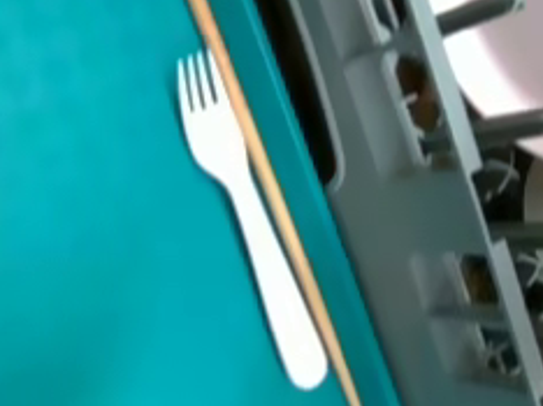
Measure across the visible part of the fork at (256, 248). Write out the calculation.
Actual span ≈ 16.0 cm
Endpoints: (184, 58), (309, 387)
Span in the image = sqrt((309 - 184)^2 + (387 - 58)^2) = 352 px
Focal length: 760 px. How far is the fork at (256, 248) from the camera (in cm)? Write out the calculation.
Distance from the camera = focal length * actual span / span in the image = 760 * 16.0 / 352 = 34.5 cm
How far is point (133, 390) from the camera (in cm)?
31.6
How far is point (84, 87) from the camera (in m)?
0.31
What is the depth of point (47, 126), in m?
0.30
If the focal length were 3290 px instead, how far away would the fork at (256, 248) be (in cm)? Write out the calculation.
Distance from the camera = focal length * actual span / span in the image = 3290 * 16.0 / 352 = 149.5 cm
